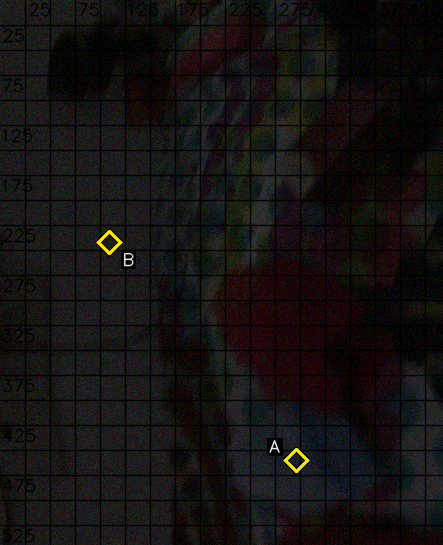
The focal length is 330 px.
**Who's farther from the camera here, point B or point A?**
point B

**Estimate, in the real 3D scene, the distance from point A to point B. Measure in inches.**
9.7

